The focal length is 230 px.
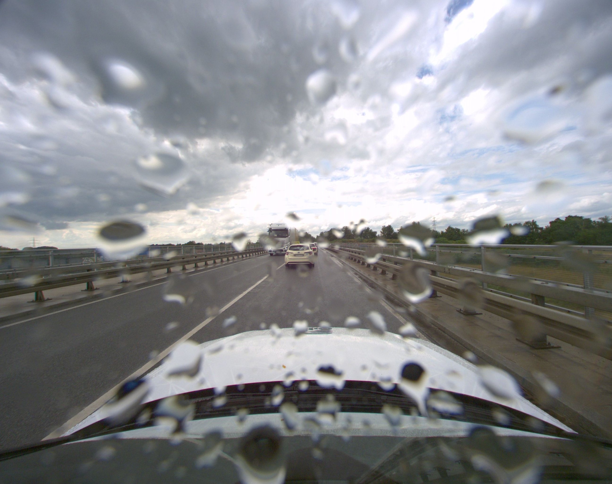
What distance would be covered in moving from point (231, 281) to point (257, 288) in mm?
1999

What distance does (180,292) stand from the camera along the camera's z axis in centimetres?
709

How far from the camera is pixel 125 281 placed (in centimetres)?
867

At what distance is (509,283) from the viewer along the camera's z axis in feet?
11.1

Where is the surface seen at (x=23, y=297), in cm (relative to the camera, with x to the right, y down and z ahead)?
(-811, 158, 647)

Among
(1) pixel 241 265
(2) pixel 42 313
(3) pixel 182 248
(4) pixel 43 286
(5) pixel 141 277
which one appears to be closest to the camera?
(2) pixel 42 313

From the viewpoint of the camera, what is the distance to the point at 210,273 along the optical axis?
1176 centimetres

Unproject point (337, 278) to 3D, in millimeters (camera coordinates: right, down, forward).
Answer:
(1097, 1520, 9346)

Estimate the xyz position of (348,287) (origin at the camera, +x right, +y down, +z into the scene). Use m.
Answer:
(1.26, 1.51, 7.45)

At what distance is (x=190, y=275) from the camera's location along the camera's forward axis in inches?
428

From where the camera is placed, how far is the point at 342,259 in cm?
1823

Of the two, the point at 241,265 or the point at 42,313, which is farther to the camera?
the point at 241,265

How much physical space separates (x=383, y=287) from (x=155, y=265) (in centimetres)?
946

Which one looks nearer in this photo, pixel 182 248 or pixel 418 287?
pixel 418 287

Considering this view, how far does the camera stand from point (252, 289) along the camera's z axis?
7.27 meters

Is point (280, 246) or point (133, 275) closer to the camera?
point (133, 275)

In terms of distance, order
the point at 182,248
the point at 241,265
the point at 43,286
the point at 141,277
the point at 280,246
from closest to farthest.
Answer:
1. the point at 43,286
2. the point at 141,277
3. the point at 241,265
4. the point at 182,248
5. the point at 280,246

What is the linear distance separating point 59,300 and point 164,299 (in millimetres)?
2583

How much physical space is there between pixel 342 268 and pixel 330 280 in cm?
400

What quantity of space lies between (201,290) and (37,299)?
4.06 m

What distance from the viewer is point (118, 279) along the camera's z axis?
376 inches

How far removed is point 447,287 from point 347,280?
422 cm

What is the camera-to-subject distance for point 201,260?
1410 cm
